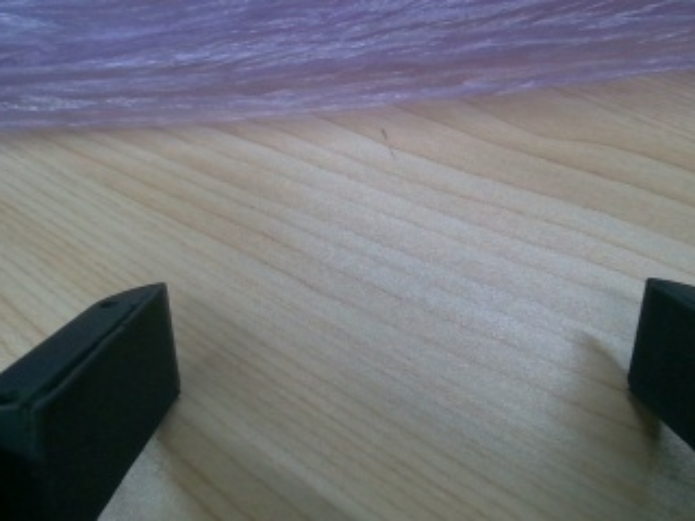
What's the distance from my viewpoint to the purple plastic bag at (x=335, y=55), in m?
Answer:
0.141 m
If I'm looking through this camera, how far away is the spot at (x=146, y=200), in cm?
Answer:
11.7 cm
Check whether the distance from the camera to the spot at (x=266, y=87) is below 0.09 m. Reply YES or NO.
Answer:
NO
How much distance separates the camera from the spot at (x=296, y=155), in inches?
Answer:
4.8 in
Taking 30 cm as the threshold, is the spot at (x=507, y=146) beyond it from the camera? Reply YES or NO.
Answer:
NO
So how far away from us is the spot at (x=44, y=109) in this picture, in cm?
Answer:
13.3 cm
